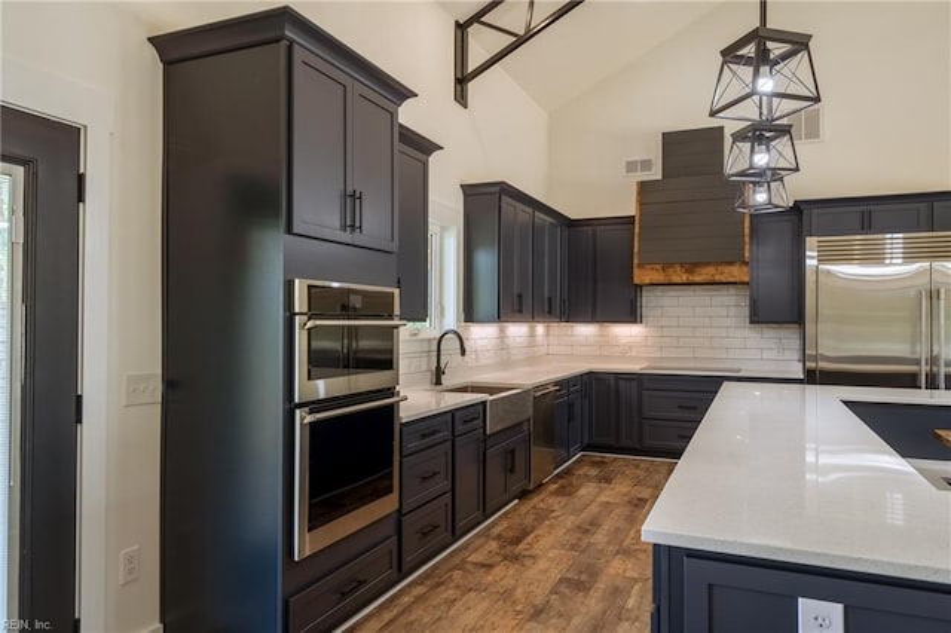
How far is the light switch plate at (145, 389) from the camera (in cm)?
239.1
